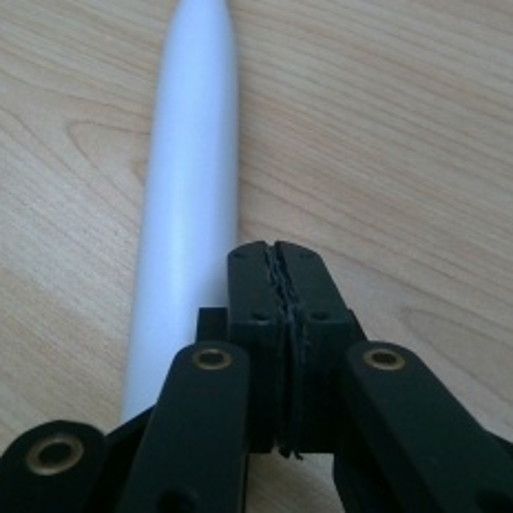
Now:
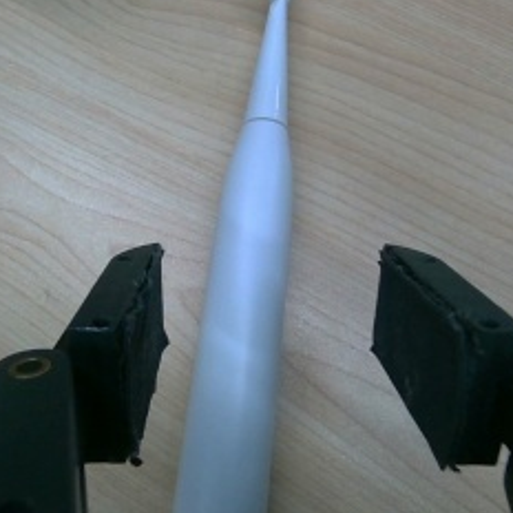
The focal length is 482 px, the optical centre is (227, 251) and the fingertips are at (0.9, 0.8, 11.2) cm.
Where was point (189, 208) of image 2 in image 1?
[147, 87]
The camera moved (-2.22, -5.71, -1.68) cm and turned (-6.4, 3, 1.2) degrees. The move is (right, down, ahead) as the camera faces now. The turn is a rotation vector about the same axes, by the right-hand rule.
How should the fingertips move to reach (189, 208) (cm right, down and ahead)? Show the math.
Same point in image 1: (147, 87)
Lens distortion: small
Corrected for the turn = (147, 87) rotated by (6.4, -3, -1.2) degrees = (112, 24)
Shift in y = 24 - 208 = -184 px
Pixels from centre = 24 - 251 = -227 px
Depth = (focal length × move down - pixels from centre × move ahead) / shift = (482 × (-5.71) - (-227) × (-1.68)) / (-184) = (-2752.22 - 381.36) / (-184) = -3133.58 / (-184) = 17.0 cm
Right of the camera = (x - centre x) × depth / focal length = (189 - 227) × 17.0 / 482 = -1.3 cm
Down from the camera = (y - centre y) × depth / focal length = (208 - 251) × 17.0 / 482 = -1.5 cm
From the fingertips = (right, down, depth) - fingertips = (-1.3, -1.5, 17.0) - (0.9, 0.8, 11.2) = (-2.2, -2.3, 5.8) cm
Would closing now pinch that exact spot? no
